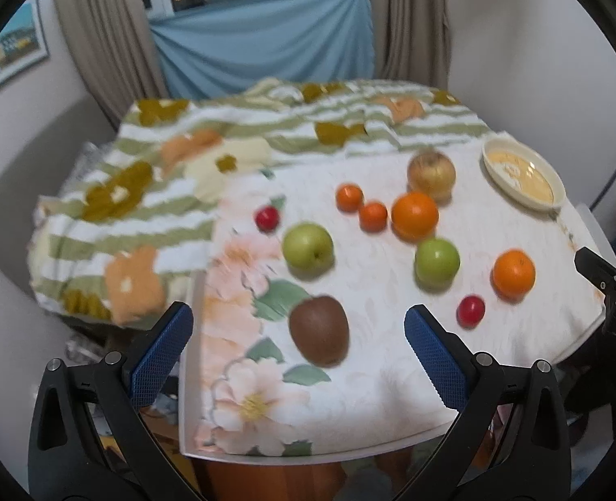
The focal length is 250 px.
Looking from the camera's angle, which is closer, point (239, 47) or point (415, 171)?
point (415, 171)

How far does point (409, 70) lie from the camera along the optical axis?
1165 millimetres

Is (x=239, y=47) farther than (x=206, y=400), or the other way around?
(x=239, y=47)

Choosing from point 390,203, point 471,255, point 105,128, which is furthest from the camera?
point 105,128

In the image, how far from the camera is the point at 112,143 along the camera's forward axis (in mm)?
901

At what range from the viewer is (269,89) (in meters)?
1.042

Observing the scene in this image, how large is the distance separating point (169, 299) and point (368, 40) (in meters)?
1.684

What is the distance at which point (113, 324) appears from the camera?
1.842 ft

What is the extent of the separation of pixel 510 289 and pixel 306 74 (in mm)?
1562

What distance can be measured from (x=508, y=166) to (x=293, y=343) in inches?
19.29

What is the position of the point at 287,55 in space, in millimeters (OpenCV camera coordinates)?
(-114, -1153, 1151)

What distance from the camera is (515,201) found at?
0.308 m

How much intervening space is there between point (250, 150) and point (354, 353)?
682 millimetres

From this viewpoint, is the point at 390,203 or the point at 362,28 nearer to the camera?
the point at 390,203

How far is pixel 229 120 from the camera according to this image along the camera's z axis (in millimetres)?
805

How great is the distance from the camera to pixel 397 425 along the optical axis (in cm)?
17.4

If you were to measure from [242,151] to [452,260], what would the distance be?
0.685 meters

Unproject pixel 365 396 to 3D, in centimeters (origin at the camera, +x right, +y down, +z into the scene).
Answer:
(5.3, 13.4, 19.6)

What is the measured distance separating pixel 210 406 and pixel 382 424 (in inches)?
6.39

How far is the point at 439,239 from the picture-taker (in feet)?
0.763

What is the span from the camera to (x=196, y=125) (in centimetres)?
76.5

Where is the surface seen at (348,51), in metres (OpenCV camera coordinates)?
(0.264, -1.214, 1.163)

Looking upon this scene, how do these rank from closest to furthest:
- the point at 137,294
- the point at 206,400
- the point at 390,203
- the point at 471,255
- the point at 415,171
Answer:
the point at 206,400 < the point at 471,255 < the point at 415,171 < the point at 390,203 < the point at 137,294
